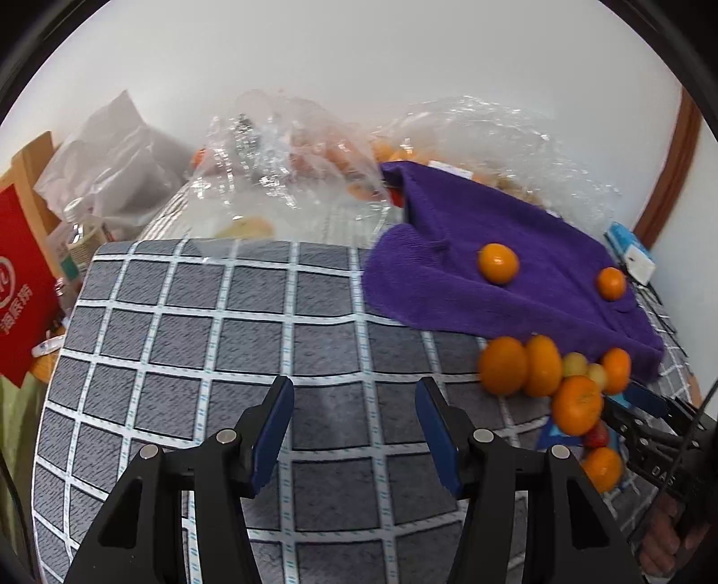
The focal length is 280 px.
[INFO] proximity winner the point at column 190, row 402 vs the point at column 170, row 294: the point at column 190, row 402
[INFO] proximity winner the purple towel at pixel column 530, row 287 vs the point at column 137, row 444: the point at column 137, row 444
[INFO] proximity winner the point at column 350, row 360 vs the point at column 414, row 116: the point at column 350, row 360
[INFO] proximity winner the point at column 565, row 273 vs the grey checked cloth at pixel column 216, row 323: the grey checked cloth at pixel column 216, row 323
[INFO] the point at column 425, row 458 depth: 4.7in
